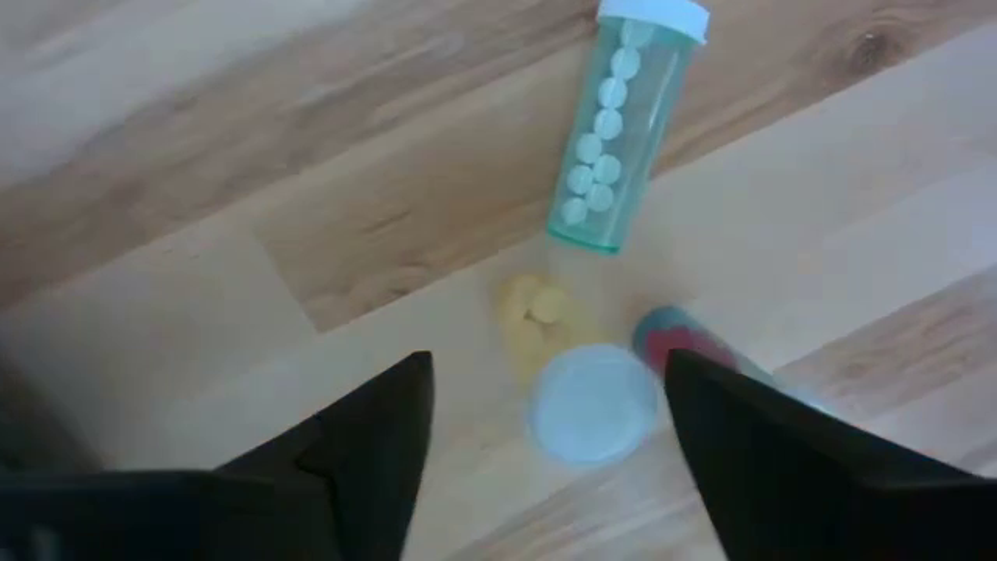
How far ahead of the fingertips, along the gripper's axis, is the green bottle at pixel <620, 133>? 4.2 cm ahead.
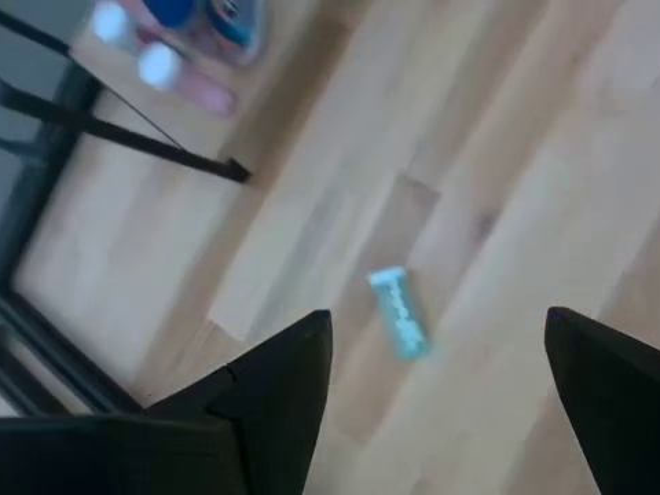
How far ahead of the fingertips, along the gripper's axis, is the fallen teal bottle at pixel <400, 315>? 18.6 cm ahead.
